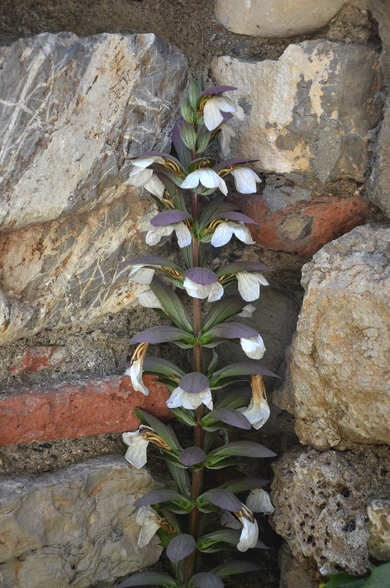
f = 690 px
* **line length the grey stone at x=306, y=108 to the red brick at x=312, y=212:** 9.2 cm
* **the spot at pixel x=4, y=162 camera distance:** 54.5 cm
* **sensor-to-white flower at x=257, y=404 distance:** 60.2 cm
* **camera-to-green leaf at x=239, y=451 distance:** 60.2 cm
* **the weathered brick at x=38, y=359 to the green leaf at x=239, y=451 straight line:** 19.9 cm
